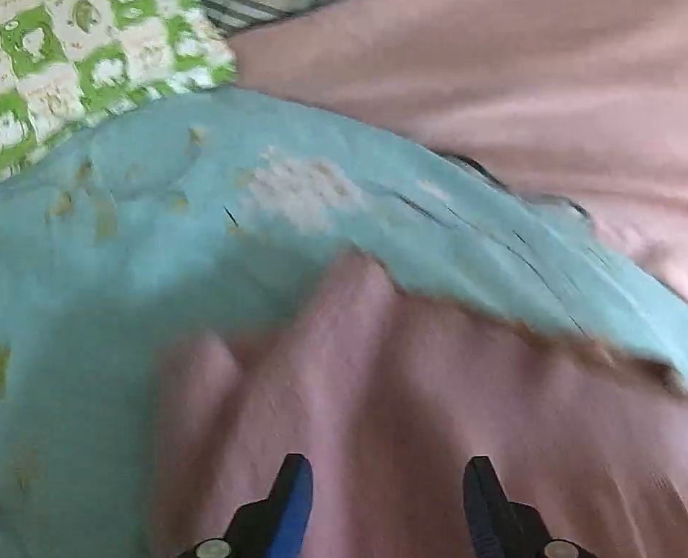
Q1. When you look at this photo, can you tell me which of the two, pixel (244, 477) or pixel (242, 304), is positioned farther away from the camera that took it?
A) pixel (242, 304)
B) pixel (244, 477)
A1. A

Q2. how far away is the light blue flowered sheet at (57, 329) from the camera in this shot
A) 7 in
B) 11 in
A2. A

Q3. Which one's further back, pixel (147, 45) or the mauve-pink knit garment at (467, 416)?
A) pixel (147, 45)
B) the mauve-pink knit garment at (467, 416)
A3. A

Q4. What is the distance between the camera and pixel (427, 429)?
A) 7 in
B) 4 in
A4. A

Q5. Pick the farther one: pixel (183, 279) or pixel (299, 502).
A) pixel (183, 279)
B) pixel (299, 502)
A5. A

